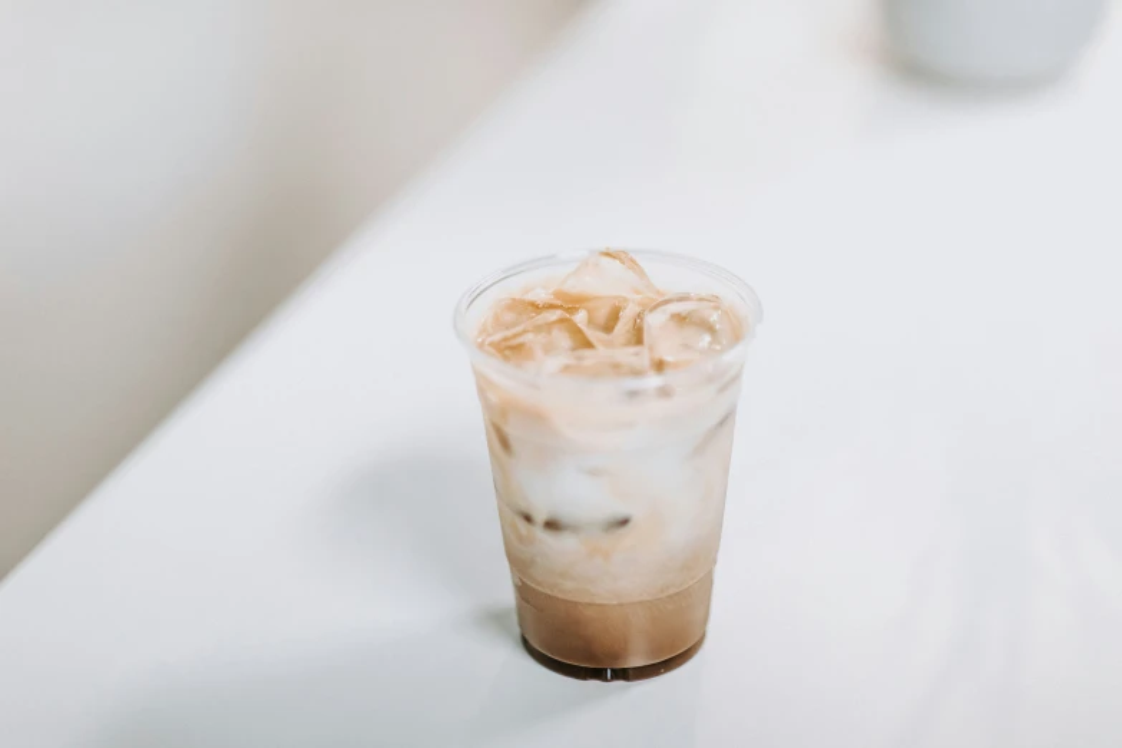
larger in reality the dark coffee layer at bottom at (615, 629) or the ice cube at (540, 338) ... the dark coffee layer at bottom
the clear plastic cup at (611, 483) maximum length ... 12.6 cm
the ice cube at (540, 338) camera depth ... 53.5 cm
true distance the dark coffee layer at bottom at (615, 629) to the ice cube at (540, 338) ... 9.1 cm
